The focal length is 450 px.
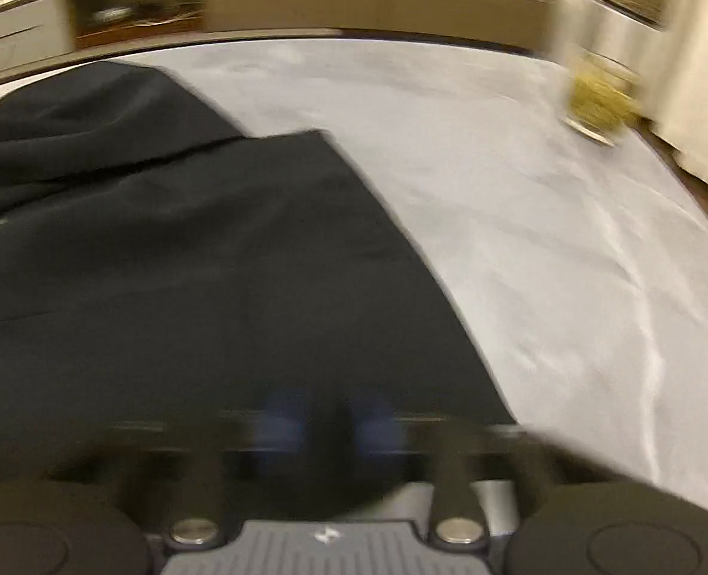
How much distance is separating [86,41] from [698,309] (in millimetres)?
1789

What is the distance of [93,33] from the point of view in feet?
3.994

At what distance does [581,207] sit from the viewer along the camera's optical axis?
0.323 meters

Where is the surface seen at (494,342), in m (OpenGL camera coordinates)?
(0.076, -0.029, -0.232)

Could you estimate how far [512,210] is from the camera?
0.306 metres

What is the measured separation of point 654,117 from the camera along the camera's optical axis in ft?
4.774

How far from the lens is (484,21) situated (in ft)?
4.440

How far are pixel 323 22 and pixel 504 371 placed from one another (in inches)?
57.30

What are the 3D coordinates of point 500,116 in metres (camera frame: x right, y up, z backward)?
(0.146, 0.169, -0.402)

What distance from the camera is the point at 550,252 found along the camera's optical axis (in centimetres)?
28.3

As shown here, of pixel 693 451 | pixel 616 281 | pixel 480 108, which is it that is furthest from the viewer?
pixel 480 108

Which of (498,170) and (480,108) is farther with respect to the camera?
(480,108)

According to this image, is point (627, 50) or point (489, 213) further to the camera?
point (627, 50)

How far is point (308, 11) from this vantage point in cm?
128.3

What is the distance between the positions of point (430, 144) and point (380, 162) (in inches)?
2.14

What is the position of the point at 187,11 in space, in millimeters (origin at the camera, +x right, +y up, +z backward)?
(-583, 1009, -1320)

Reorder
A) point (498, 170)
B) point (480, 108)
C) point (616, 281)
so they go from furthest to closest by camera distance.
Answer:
point (480, 108)
point (498, 170)
point (616, 281)

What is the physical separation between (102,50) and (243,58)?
4.066ft

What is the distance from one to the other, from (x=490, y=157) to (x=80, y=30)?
1614 millimetres

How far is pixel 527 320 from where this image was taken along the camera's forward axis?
0.244 meters

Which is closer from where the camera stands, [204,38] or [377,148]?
[377,148]

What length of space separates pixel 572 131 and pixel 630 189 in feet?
0.310

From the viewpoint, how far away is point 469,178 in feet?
1.064
